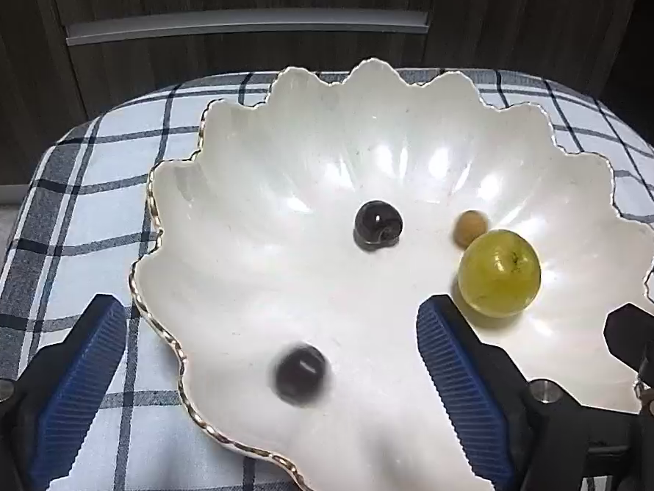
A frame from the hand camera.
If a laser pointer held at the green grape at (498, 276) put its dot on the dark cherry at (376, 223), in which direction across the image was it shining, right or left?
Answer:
Left.
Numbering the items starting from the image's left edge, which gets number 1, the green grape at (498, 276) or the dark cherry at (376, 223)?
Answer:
The dark cherry.
